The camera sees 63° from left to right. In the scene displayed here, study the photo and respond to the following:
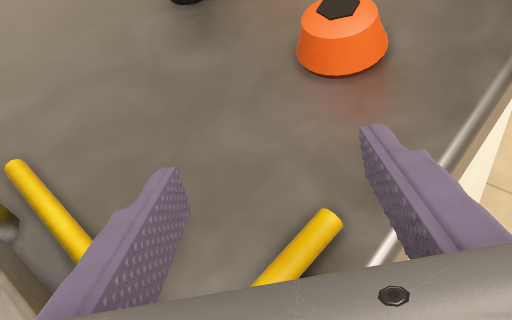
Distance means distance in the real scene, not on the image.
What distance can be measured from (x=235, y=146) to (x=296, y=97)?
0.061 meters

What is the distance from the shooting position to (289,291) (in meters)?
0.072

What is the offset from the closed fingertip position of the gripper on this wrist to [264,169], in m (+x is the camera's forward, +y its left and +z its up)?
(0.093, 0.001, -0.001)

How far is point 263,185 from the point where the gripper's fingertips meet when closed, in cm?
8.6

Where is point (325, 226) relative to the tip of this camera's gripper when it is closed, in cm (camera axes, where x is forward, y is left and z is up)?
(4.1, -3.1, -3.1)

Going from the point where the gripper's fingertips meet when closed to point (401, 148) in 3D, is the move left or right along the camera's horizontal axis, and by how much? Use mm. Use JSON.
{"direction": "right", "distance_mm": 43}

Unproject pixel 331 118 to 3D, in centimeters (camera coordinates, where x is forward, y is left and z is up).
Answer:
(29.3, -5.3, 2.9)

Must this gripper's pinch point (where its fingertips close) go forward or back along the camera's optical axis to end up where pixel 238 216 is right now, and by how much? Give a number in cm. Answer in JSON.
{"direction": "forward", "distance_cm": 7.4}

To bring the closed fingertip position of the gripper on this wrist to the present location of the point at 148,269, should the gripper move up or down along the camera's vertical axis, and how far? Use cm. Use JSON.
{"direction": "down", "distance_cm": 3.0}

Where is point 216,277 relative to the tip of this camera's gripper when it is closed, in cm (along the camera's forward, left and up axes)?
(5.2, 2.9, -6.2)

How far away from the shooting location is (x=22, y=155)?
34.3 cm

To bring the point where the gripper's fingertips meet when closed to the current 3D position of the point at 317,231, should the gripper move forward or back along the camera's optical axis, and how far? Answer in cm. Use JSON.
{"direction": "forward", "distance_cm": 3.9}

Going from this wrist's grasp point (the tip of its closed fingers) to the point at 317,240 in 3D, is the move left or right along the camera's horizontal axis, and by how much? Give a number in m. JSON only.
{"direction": "right", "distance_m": 0.026}

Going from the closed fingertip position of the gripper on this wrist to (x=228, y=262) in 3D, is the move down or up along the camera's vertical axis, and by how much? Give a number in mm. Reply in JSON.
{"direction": "down", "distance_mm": 54}

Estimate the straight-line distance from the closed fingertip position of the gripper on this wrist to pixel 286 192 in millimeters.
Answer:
80

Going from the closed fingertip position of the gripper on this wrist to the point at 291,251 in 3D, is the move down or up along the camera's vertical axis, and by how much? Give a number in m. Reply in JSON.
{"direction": "down", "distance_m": 0.043}

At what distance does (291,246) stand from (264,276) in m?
0.021

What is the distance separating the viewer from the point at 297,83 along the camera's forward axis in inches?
12.73

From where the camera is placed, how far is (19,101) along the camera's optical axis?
0.393 m

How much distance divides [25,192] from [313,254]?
208 millimetres
